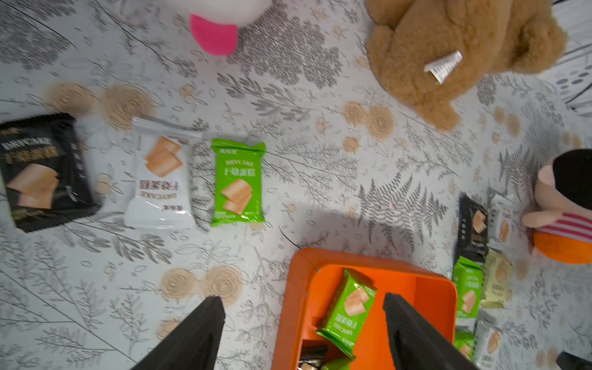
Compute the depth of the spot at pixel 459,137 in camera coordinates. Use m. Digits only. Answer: 0.333
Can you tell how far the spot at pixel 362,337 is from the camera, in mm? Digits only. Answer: 263
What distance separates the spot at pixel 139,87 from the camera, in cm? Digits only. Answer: 19.7
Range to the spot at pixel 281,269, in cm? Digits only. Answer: 23.4
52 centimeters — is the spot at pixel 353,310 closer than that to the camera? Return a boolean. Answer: true
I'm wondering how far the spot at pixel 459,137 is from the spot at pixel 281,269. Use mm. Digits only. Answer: 335
